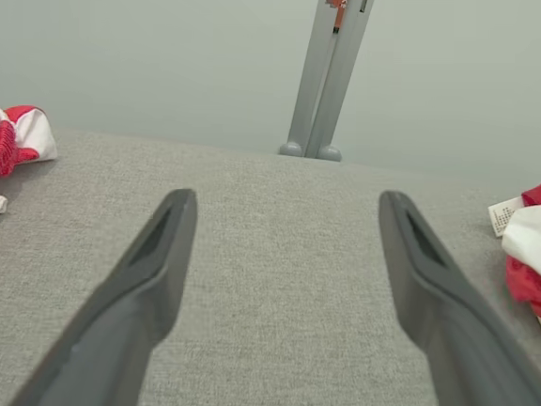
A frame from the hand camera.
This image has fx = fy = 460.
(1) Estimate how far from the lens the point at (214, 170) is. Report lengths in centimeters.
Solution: I'd estimate 39.6 cm.
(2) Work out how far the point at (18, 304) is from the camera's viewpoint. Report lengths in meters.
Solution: Close to 0.242 m.
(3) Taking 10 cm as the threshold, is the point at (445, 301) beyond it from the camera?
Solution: no
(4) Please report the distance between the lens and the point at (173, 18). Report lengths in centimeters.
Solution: The camera is 63.7 cm from the point at (173, 18).
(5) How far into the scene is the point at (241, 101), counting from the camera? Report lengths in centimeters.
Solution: 71.6 cm, roughly.
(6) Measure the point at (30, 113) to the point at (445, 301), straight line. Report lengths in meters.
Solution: Roughly 0.340 m in a straight line.
